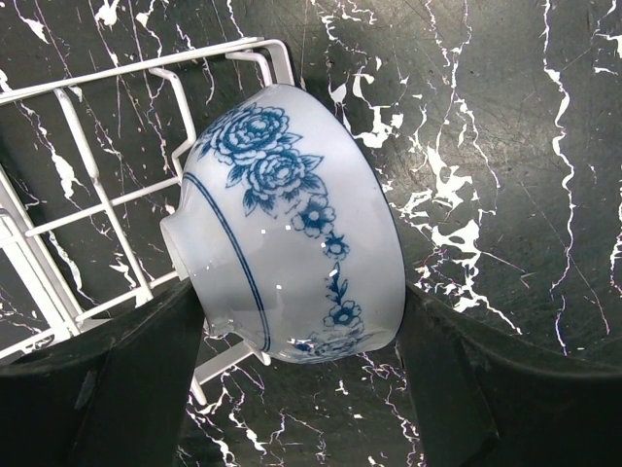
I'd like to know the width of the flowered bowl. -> 63 mm.
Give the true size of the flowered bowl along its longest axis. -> 89 mm.
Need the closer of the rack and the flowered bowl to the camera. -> The flowered bowl.
